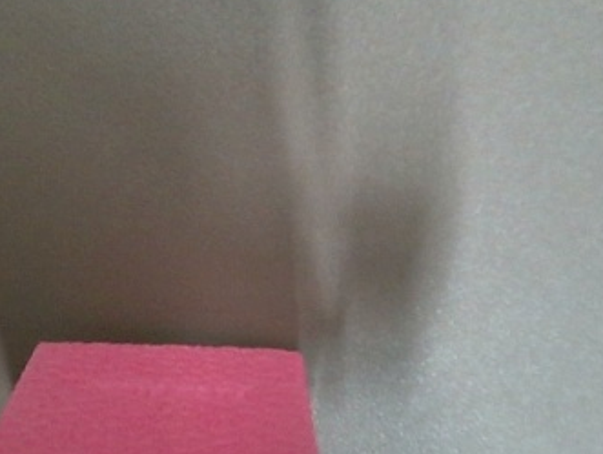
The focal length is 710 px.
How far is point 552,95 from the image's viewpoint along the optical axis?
0.475 feet

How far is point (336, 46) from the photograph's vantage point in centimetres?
14.2

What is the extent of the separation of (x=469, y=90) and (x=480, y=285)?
0.136 feet

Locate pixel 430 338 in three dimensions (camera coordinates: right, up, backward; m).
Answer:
(0.028, -0.025, -0.160)

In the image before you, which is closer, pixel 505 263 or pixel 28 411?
pixel 28 411

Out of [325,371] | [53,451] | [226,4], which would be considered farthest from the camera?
[325,371]

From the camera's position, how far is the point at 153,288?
157mm

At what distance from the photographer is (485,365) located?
0.162 meters

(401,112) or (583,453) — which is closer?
(401,112)

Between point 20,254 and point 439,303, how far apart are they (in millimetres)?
94

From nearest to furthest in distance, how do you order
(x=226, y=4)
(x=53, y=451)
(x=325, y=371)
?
(x=53, y=451)
(x=226, y=4)
(x=325, y=371)

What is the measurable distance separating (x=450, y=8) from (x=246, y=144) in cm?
4.7

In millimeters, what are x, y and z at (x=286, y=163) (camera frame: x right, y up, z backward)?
(-3, 13, -149)

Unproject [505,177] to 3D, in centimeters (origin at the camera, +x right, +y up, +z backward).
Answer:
(4.1, 1.0, -15.0)

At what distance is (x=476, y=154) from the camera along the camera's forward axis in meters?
0.148

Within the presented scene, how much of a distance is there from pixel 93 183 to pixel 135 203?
1.0cm

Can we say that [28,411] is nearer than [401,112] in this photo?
Yes

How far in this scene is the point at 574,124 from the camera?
147 mm

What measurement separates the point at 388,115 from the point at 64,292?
3.21 inches

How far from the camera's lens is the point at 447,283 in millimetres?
156

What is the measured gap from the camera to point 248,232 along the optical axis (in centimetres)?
15.3

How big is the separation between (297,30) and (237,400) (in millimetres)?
73

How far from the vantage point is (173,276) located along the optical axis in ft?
0.512
